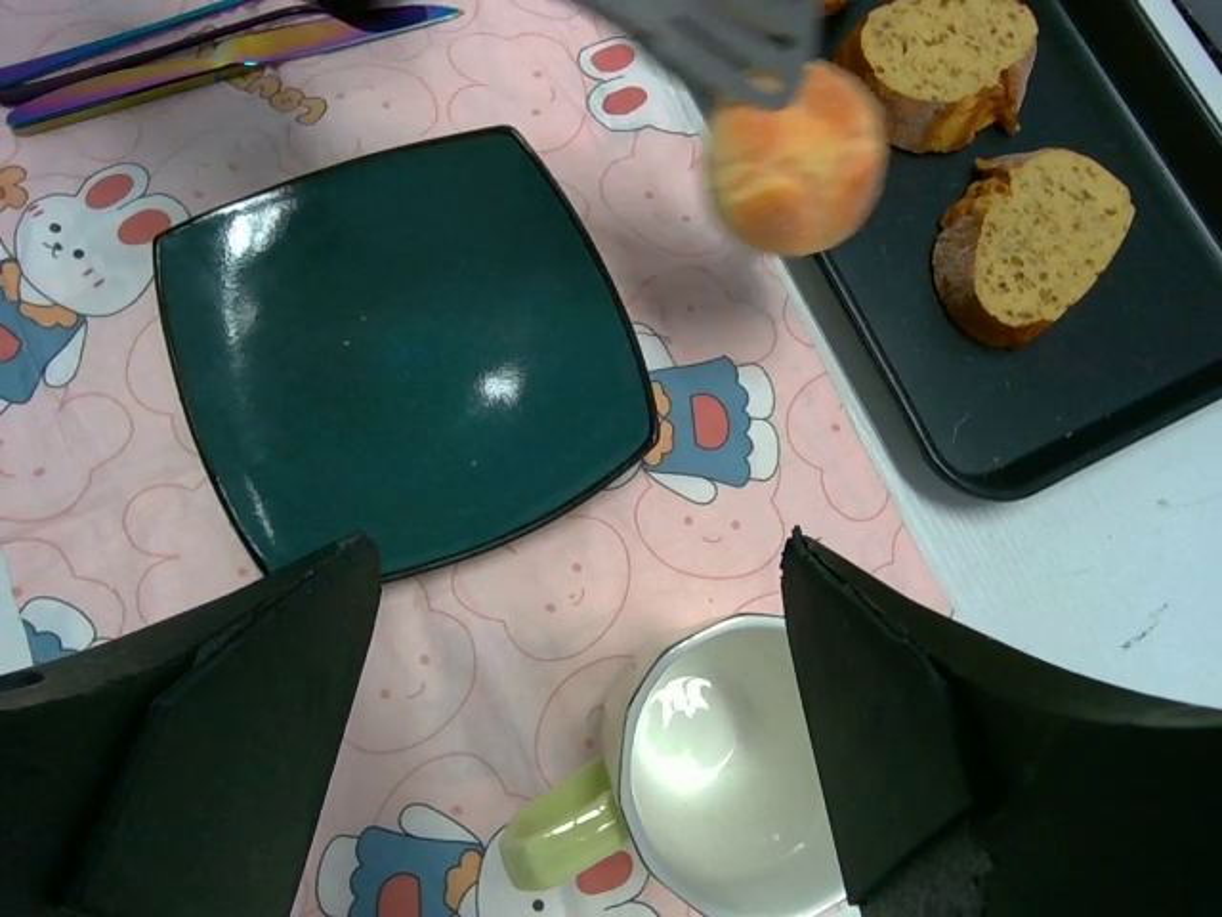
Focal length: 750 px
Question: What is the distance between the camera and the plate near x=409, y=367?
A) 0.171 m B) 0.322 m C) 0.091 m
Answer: B

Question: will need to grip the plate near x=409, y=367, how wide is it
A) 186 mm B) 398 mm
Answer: A

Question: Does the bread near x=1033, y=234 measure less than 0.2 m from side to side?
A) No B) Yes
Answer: B

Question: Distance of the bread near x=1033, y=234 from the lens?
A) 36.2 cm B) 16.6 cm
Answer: A

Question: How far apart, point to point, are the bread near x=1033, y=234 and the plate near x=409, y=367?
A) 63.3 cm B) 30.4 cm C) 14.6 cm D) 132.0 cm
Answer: B

